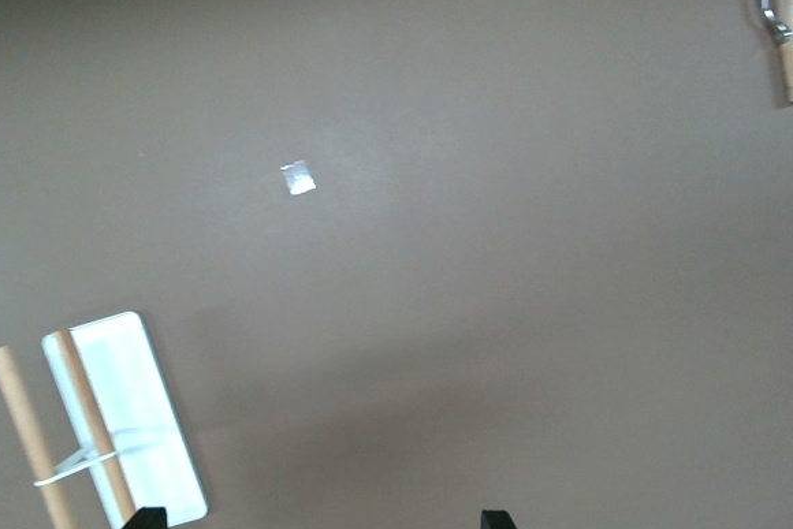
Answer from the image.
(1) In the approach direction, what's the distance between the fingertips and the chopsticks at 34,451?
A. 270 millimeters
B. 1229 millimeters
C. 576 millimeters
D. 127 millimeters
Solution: A
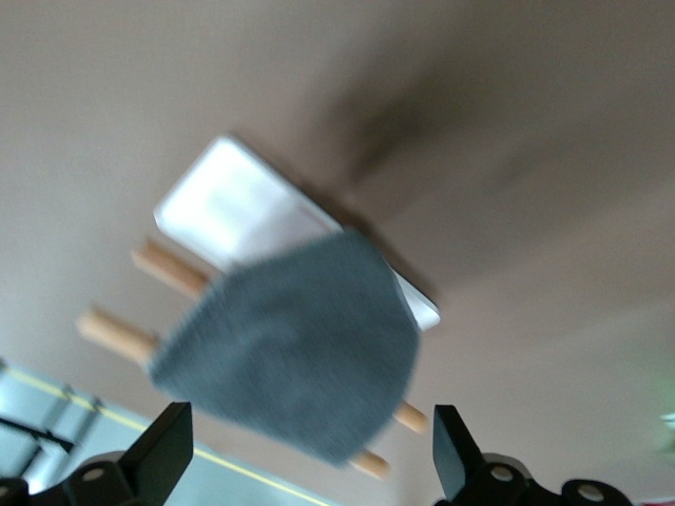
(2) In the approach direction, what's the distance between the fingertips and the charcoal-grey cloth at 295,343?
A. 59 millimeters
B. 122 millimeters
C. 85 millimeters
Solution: C
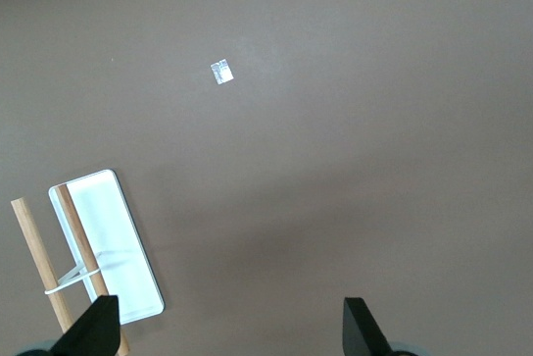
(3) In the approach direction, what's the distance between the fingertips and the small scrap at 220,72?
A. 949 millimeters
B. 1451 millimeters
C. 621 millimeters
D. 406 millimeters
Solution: D
